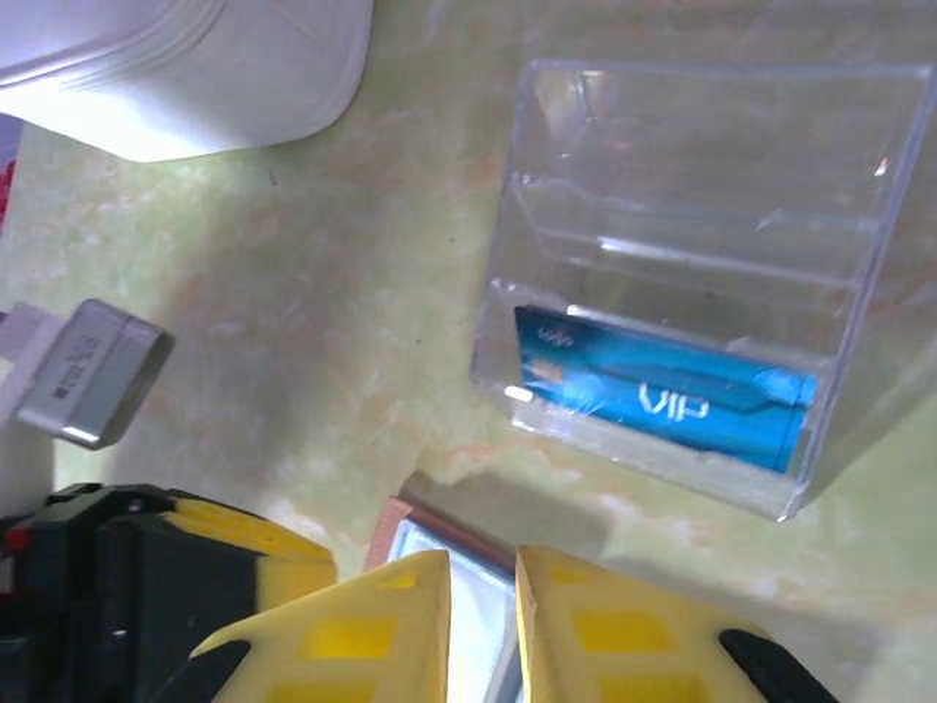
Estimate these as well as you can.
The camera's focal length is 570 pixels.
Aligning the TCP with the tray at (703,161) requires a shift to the right.
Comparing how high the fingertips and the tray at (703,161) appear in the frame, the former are lower.
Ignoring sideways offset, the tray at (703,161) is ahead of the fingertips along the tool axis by 14.6 cm.
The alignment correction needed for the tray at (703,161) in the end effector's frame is 8.2 cm to the right and 4.9 cm up.
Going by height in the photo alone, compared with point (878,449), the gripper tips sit lower.
